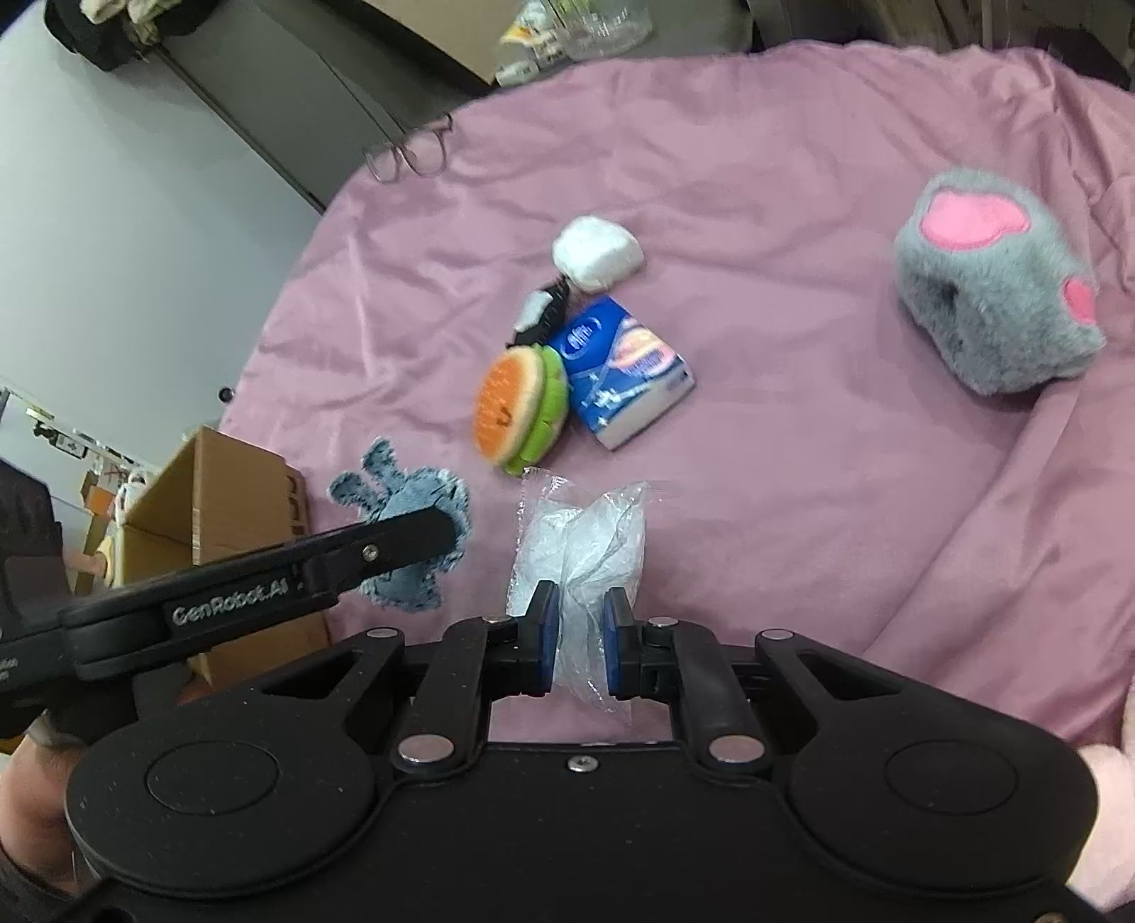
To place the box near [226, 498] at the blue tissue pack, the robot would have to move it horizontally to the right in the image.
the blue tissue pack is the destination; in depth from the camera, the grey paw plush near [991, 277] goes farther
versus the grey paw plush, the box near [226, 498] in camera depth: farther
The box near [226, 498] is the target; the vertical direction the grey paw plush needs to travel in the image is down.
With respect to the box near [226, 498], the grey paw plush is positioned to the right in the frame.
